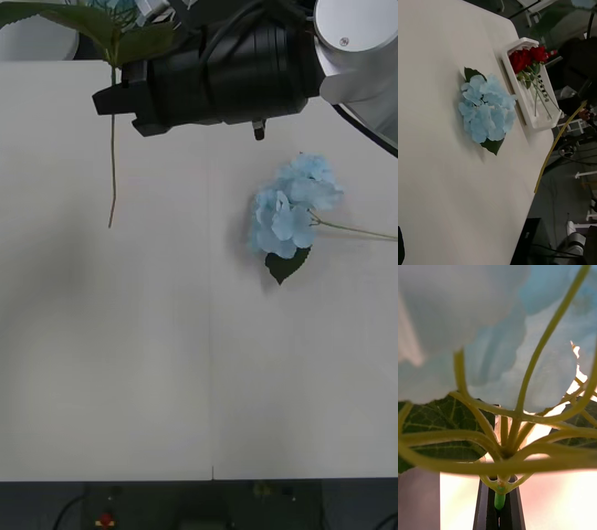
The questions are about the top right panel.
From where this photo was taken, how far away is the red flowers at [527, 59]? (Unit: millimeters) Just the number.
848
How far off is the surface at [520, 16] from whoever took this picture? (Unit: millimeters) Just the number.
4501
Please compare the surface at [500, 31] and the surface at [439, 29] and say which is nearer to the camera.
surface at [439, 29]
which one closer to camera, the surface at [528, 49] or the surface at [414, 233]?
surface at [414, 233]
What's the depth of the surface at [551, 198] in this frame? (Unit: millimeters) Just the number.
3229
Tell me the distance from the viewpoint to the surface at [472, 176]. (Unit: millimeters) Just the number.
482
